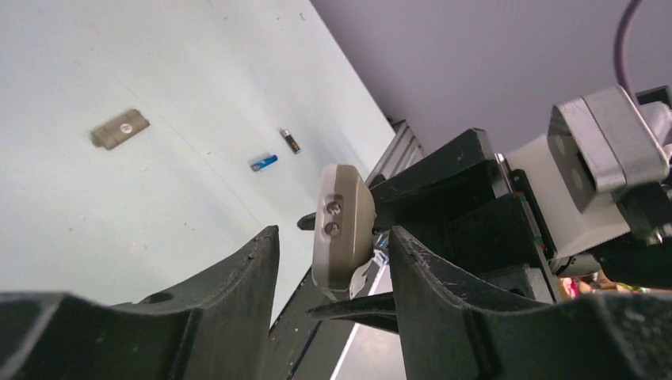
> Please estimate how far the small bright blue battery located at (272, 158) lies ahead of the gripper tips along its pointing axis. Give it in cm. Roughly is fine. Just the number.
28
> Hey, is the small dark battery located at (285, 134) within 20cm of your fingertips right now? Reply YES or NO.
NO
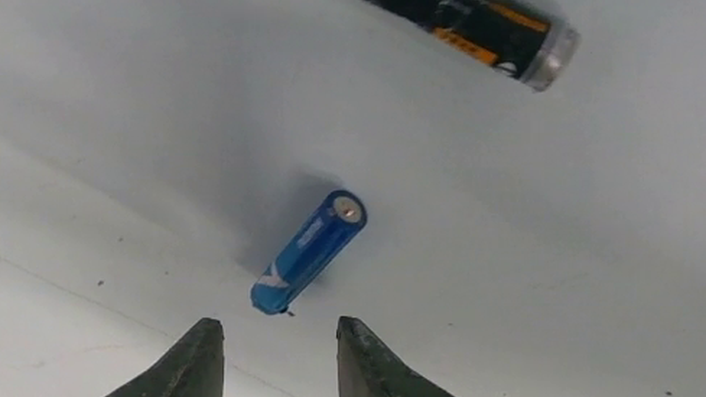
> Please estimate how far the blue battery lies ahead of the gripper tips along its pointing axis. Give it in cm. Roughly is fine. Just the number.
1
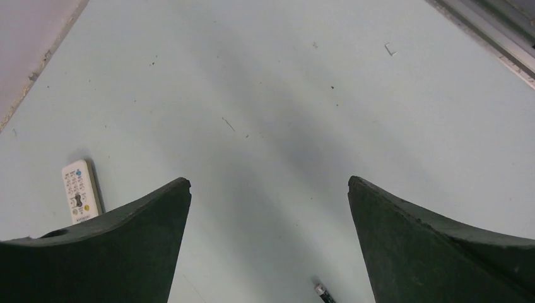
> Please estimate how far the remote control lies ahead of the gripper tips along its pointing axis. Give it in cm. Roughly is fine. Just the number.
14
